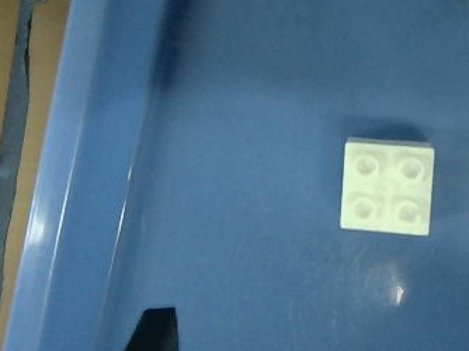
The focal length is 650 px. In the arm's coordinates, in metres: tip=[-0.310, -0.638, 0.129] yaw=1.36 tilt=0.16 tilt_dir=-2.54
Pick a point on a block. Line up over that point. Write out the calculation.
Block: pixel (385, 191)
Going straight down, the gripper lands at: (369, 233)
Gap right in the image ≈ 0.007 m
Gap up in the image ≈ 0.017 m
Image right, in the arm's axes = (cos(yaw), sin(yaw)) = (cos(1.36), sin(1.36)) = (0.209, 0.978)
Image up, in the arm's axes = (-sin(yaw), cos(yaw)) = (-0.978, 0.209)
Move = gap right * image right + gap up * image up = 0.007 * (0.209, 0.978) + 0.017 * (-0.978, 0.209) = (-0.015, 0.010) m
New position = tip + move = (-0.310, -0.638) + (-0.015, 0.010) = (-0.325, -0.628) m
Length of the move = sqrt((-0.015)^2 + 0.010^2) = 0.018 m
Lined up before the move (within 0.02 m)? 0.018 < 0.02, so yes
